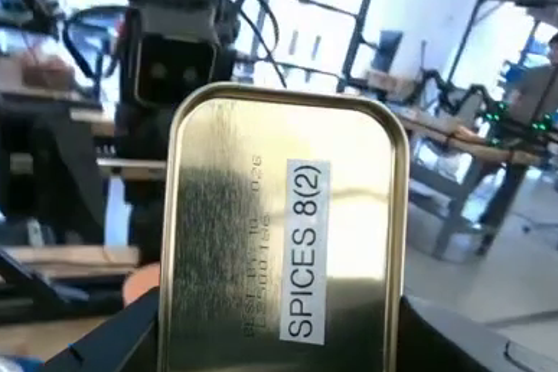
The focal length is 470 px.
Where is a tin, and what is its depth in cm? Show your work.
Pixel: (287, 199)
Endpoints: (161, 252), (402, 268)
Apparent size = √((402 - 161)² + (268 - 252)²) = 242 px
Actual size ≈ 4.6 cm
Distance from the camera = focal length · actual size / apparent size = 470 · 4.6 / 242 = 8.9 cm
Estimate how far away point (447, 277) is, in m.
3.181
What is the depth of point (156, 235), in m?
0.580
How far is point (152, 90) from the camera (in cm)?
26.8
